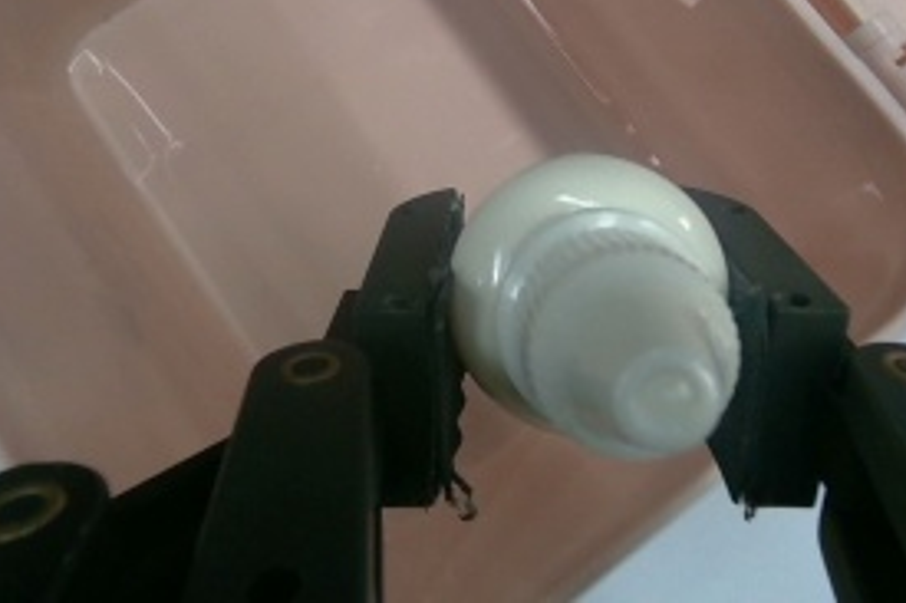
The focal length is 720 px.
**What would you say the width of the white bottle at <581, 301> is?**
31 millimetres

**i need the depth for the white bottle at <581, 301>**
73 millimetres

